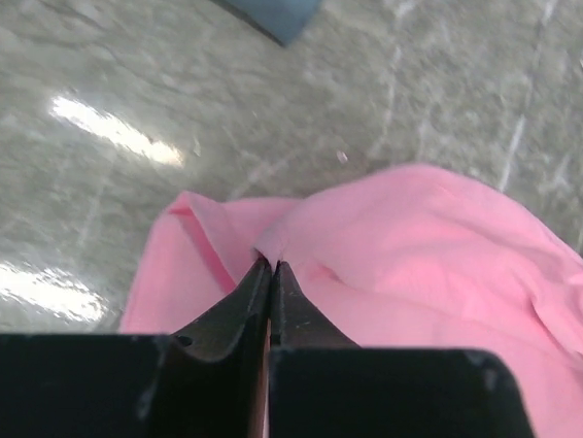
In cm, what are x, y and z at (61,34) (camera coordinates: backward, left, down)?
(-22.8, 13.1, -10.5)

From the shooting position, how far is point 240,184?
0.268 metres

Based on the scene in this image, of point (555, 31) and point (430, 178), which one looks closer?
point (430, 178)

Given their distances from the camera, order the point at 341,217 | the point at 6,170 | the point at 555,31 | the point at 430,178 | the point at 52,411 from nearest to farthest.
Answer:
the point at 52,411 < the point at 6,170 < the point at 341,217 < the point at 430,178 < the point at 555,31

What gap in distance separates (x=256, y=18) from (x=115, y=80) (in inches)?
3.70

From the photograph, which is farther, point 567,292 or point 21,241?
point 567,292

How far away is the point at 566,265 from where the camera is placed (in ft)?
1.135

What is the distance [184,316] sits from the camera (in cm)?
26.2

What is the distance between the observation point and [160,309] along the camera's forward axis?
25.9 cm

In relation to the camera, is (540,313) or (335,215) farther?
(540,313)

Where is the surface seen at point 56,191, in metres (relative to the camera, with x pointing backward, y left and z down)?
(-0.234, 0.138, -0.016)

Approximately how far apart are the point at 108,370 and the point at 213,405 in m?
0.024

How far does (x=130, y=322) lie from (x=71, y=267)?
0.048 metres

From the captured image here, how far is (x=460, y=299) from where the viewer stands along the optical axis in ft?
1.081

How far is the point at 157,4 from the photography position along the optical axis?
0.242 metres

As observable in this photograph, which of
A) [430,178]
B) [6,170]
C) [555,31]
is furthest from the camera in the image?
[555,31]

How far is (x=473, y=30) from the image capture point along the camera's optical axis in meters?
0.316

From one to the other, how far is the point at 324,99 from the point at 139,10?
129mm

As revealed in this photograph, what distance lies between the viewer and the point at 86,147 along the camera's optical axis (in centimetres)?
23.7

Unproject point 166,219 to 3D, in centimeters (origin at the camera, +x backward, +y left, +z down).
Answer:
(-25.3, 7.9, 0.0)

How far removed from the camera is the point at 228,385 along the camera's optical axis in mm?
51

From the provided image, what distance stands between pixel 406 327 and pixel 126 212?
0.224 m

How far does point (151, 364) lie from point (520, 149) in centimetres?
37.8
